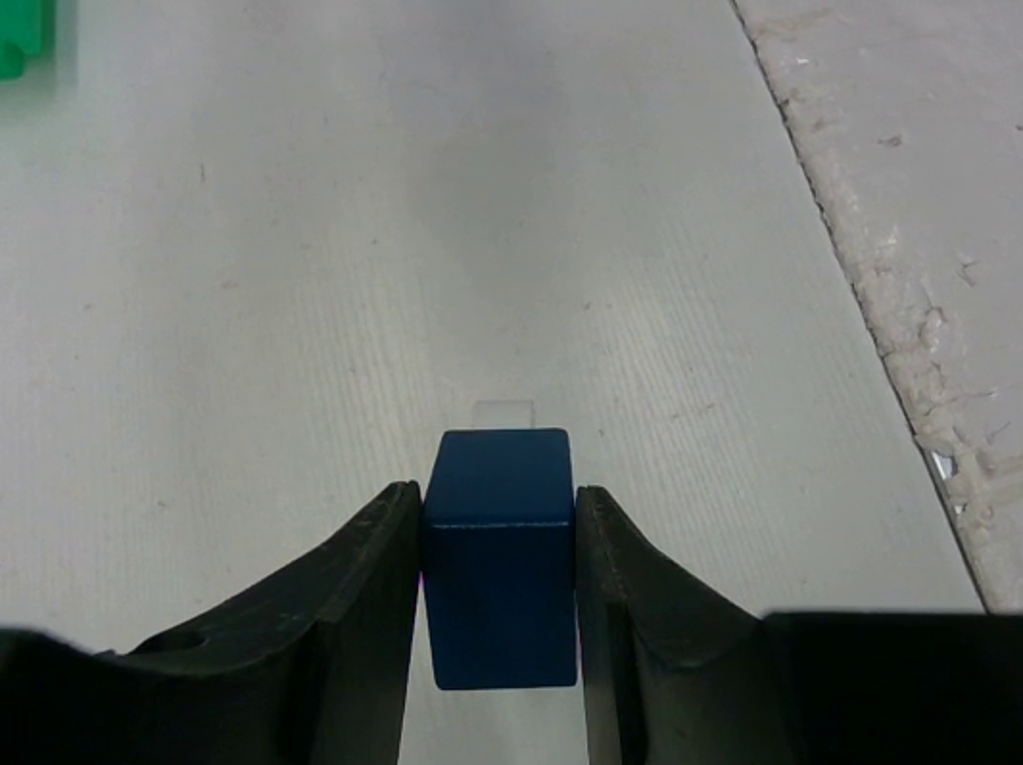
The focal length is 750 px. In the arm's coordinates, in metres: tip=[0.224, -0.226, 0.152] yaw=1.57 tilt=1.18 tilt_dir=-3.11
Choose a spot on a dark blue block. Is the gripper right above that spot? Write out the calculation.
Dark blue block: pixel (501, 499)
Where the gripper would land: (491, 543)
Gap right in the image ≈ 0.003 m
Gap up in the image ≈ 0.007 m
Image right, in the arm's axes = (cos(yaw), sin(yaw)) = (cos(1.57), sin(1.57)) = (0.001, 1.000)
Image up, in the arm's axes = (-sin(yaw), cos(yaw)) = (-1.000, 0.001)
Move = gap right × image right + gap up × image up = 0.003 × (0.001, 1.000) + 0.007 × (-1.000, 0.001) = (-0.007, 0.003) m
New position = tip + move = (0.224, -0.226) + (-0.007, 0.003) = (0.217, -0.223) m
Distance to move = √((-0.007)² + 0.003²) = 0.008 m
Lined up (within 0.02 m)? 0.008 < 0.02, so yes
